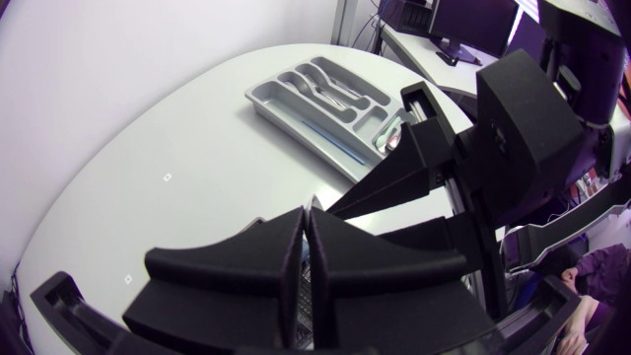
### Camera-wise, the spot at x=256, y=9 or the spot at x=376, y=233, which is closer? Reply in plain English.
Looking at the spot at x=256, y=9 and the spot at x=376, y=233, the camera sits closer to the spot at x=376, y=233.

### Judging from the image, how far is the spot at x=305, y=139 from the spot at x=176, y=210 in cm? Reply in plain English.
The spot at x=305, y=139 and the spot at x=176, y=210 are 28.9 centimeters apart.

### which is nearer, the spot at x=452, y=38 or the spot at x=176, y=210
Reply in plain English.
Between the spot at x=176, y=210 and the spot at x=452, y=38, the nearer to the camera turns out to be the spot at x=176, y=210.

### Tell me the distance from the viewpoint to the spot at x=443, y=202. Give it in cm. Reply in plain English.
The distance between the lens and the spot at x=443, y=202 is 42.6 centimeters.

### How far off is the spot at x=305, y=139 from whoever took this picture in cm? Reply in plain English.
The camera is separated from the spot at x=305, y=139 by 43.4 centimeters.

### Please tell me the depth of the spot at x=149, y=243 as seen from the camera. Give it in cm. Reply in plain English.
Along the camera's viewing axis, the spot at x=149, y=243 is 32.5 centimeters out.

